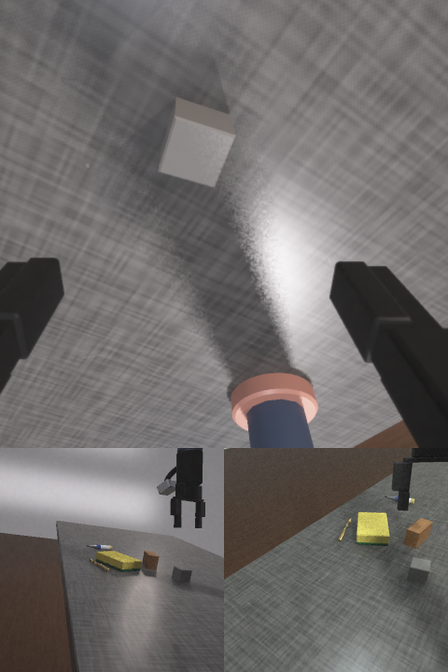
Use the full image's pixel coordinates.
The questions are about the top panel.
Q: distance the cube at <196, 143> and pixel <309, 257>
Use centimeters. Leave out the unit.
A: 14.4
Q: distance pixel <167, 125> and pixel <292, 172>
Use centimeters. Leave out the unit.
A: 8.7
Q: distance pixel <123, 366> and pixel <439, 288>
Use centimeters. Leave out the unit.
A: 29.5
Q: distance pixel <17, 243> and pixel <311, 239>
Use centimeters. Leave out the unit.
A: 21.8
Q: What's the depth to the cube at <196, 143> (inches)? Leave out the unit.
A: 7.7
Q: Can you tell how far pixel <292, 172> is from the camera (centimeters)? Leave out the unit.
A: 24.8
